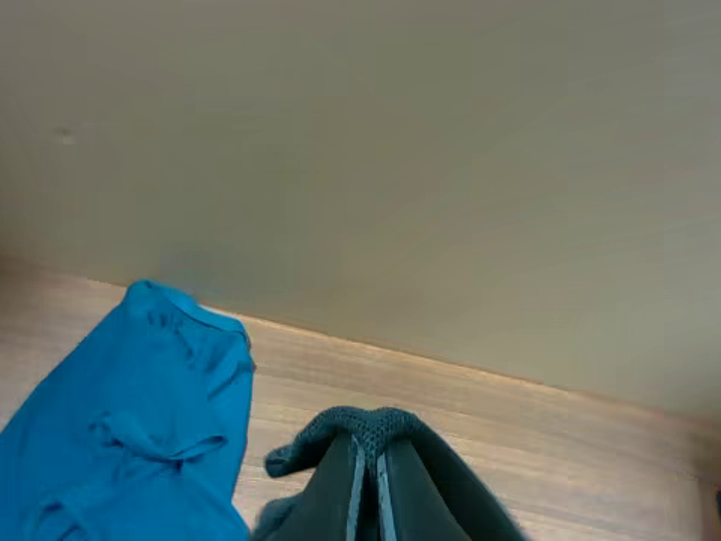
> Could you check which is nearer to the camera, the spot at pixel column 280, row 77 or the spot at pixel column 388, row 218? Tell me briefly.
Should be the spot at pixel column 280, row 77.
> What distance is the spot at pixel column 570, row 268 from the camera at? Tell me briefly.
0.650 m from the camera.
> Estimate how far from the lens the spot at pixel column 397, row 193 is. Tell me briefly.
Depth: 0.603 m.
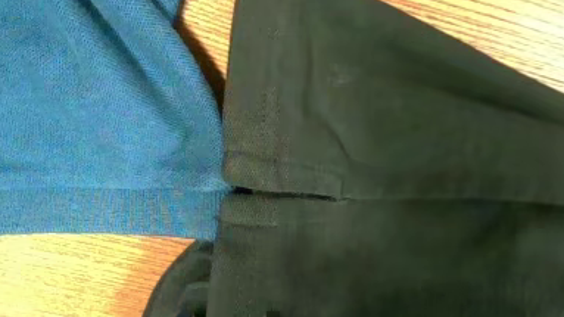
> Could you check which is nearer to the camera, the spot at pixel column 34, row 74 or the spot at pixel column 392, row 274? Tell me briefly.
Should be the spot at pixel column 34, row 74.
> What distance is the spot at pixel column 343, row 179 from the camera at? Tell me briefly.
0.186 m from the camera.
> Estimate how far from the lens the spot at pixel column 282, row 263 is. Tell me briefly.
Depth: 0.185 m.
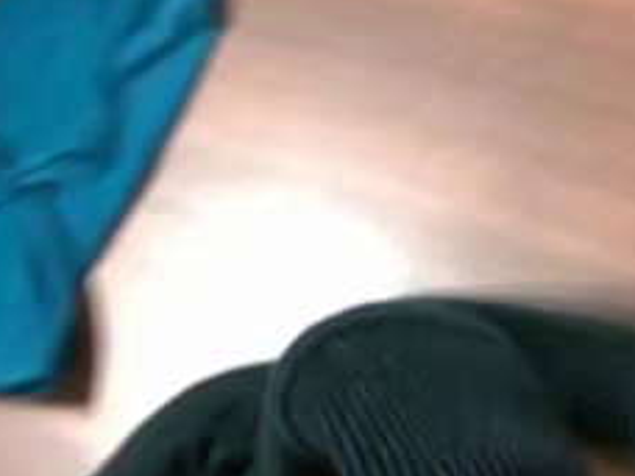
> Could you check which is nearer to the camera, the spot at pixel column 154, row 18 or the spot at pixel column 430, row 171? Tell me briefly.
Should be the spot at pixel column 430, row 171.
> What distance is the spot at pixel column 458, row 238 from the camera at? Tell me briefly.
0.491 m from the camera.
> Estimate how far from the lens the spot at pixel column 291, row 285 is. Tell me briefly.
Depth: 0.522 m.
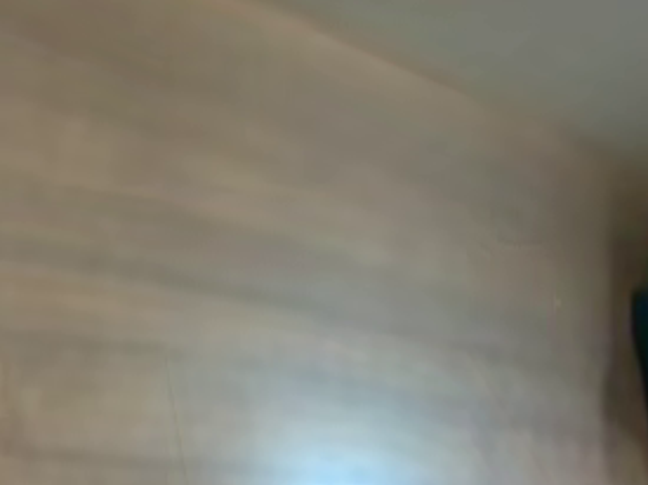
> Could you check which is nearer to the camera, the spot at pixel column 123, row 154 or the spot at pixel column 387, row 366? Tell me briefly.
Should be the spot at pixel column 123, row 154.
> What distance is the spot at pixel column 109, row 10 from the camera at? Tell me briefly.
0.465 m from the camera.
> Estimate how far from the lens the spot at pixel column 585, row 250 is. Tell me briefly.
Depth: 0.727 m.
